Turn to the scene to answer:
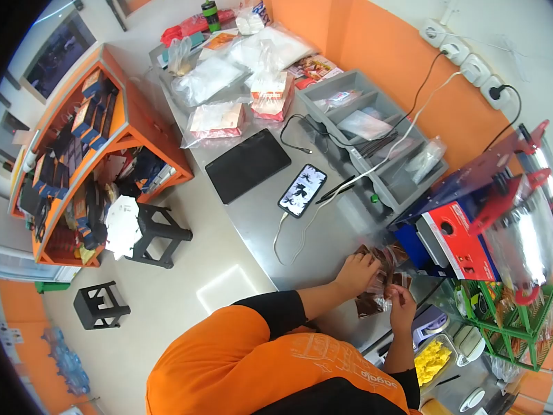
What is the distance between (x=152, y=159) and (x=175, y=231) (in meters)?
0.587

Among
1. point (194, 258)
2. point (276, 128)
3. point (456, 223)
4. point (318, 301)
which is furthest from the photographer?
point (194, 258)

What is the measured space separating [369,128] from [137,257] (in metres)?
1.333

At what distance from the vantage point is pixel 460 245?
30.1 centimetres

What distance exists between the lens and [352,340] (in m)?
0.547

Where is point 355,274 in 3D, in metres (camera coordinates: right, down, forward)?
(0.191, 0.165, 0.478)

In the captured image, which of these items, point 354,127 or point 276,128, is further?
point 276,128

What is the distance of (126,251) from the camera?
990mm

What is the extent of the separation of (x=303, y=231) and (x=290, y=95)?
1.531 feet

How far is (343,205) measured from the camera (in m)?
1.842

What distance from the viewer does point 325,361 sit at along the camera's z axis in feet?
0.776

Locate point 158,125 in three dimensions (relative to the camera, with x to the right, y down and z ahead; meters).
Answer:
(-0.939, -0.636, 1.386)

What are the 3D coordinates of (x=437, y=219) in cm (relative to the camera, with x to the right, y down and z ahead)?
(32.8, 2.4, 34.2)

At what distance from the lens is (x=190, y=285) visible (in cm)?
163.8

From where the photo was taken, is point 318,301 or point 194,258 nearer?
point 318,301

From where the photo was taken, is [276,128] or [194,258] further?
[194,258]

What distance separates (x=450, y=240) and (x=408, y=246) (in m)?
0.212

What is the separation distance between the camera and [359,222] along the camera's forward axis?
175.1 centimetres

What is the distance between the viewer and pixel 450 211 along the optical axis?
0.957 feet

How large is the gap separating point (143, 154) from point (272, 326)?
5.129 feet

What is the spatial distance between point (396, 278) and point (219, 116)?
769 millimetres

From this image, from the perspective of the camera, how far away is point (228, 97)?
29.68 inches

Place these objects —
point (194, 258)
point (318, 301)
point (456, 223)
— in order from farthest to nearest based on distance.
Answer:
point (194, 258) > point (318, 301) > point (456, 223)
